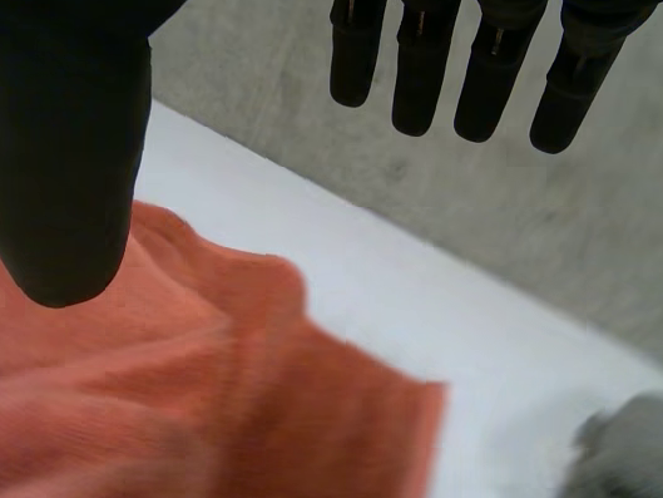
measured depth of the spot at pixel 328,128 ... 682 millimetres
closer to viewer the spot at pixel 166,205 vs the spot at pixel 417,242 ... The spot at pixel 166,205
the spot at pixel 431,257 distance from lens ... 636 millimetres
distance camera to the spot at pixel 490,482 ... 307 millimetres
